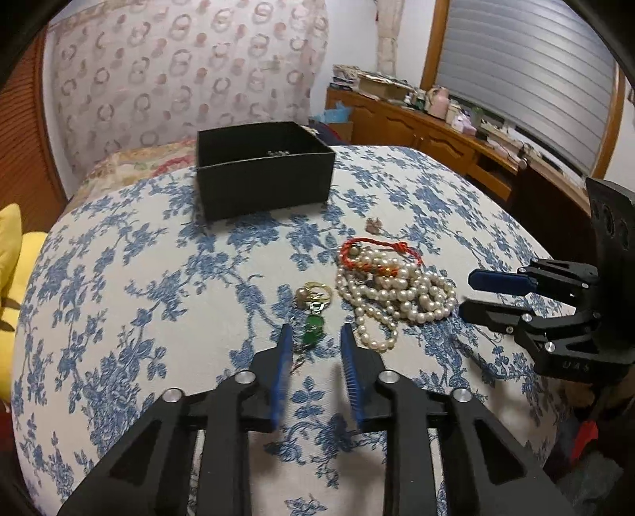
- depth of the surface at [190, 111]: 1.436 m
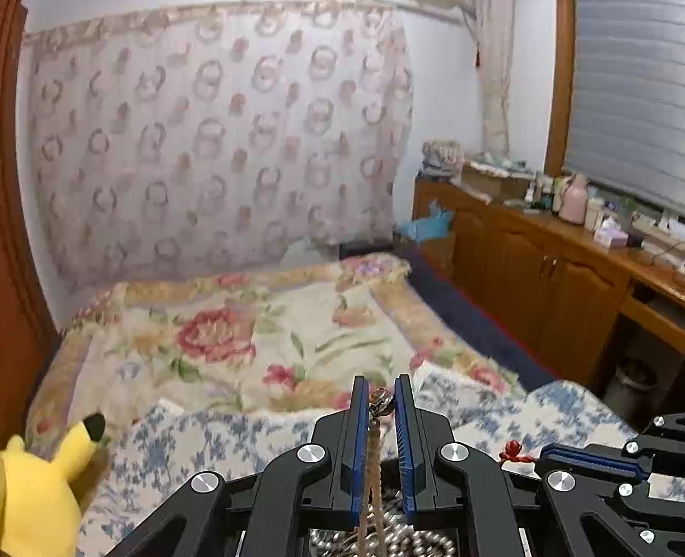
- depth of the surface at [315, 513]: 0.066 m
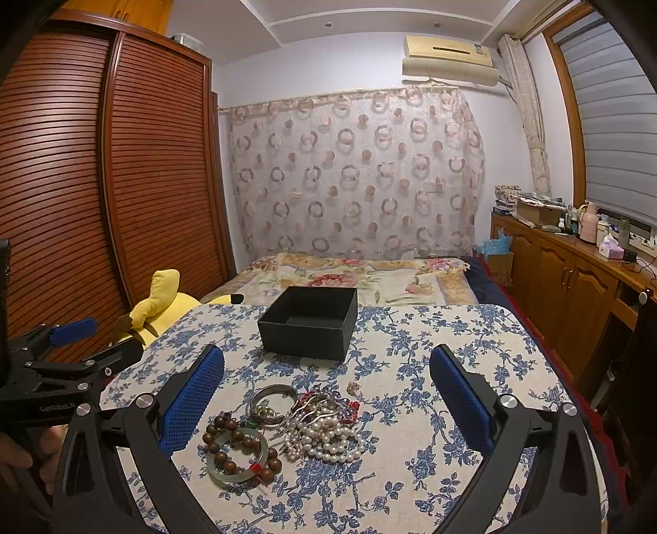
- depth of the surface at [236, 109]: 1.947 m
